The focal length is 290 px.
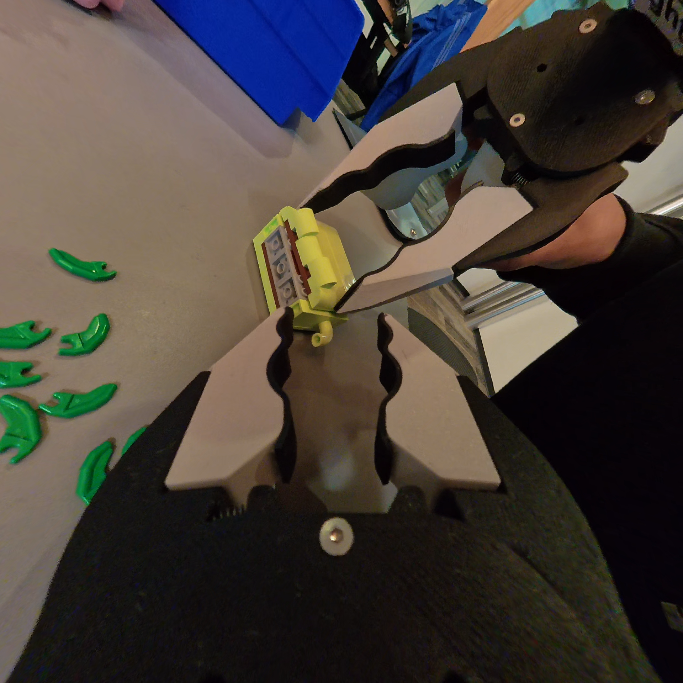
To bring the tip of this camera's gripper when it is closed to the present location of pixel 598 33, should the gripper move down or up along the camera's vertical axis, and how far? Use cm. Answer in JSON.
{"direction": "up", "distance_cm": 11.1}

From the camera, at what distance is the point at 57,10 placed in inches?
5.78

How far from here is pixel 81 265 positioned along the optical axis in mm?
108

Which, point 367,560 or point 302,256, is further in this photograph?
point 302,256

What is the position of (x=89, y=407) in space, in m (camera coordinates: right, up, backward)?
(-0.083, -0.022, -0.094)

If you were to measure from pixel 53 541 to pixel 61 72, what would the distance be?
0.198 meters

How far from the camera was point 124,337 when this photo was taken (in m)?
0.112

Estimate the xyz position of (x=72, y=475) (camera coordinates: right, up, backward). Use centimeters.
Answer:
(-8.2, -4.1, -8.7)

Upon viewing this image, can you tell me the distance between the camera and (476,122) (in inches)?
5.38

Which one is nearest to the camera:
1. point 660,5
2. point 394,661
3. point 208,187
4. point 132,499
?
point 394,661

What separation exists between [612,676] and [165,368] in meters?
0.138

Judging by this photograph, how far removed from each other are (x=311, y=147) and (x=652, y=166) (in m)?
3.198

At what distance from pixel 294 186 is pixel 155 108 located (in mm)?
105

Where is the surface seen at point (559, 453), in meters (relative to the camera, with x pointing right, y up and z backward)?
(0.119, -0.061, -0.156)

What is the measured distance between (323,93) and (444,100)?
0.500 ft

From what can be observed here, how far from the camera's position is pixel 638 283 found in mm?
191

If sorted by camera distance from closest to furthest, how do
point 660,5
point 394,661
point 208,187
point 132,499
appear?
point 394,661, point 132,499, point 660,5, point 208,187

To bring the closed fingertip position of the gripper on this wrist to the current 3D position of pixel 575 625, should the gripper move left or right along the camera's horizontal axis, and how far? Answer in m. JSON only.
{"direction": "right", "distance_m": 0.033}

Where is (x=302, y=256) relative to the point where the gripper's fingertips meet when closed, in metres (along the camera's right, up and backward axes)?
(-0.021, 0.031, -0.001)

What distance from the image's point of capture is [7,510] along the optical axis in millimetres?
76

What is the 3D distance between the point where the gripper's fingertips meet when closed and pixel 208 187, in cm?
11.6

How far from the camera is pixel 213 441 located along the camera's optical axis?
7.1 cm

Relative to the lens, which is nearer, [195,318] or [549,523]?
[549,523]

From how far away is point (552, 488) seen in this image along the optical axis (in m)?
0.062

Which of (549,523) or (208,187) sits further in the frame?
(208,187)

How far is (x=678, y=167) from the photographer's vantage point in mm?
2110

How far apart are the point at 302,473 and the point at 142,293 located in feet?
0.367
